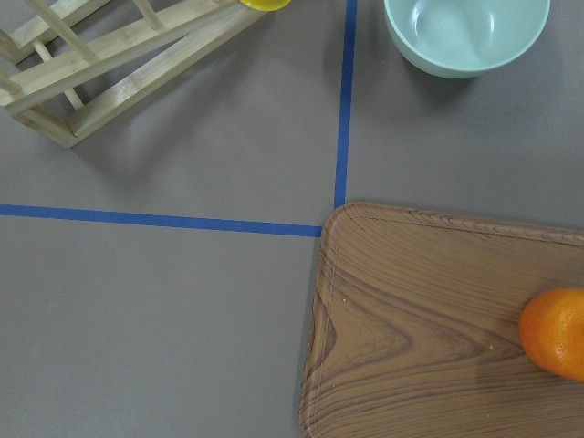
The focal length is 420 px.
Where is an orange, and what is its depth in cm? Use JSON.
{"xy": [557, 333], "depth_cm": 31.0}
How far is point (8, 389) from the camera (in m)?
0.370
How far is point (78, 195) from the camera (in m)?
0.388
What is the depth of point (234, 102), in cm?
39.5
